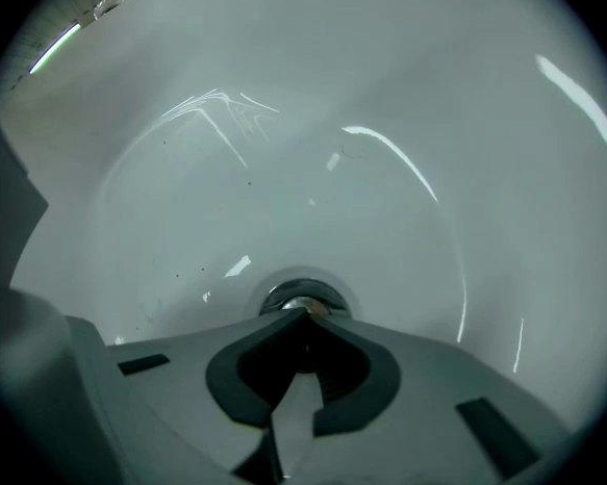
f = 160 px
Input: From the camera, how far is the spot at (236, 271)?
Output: 135 mm
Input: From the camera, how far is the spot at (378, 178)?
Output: 114 mm
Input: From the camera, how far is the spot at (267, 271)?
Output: 133 mm
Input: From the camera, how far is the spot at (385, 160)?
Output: 110 mm
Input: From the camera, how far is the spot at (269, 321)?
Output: 90 mm
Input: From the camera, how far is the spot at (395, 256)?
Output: 105 mm
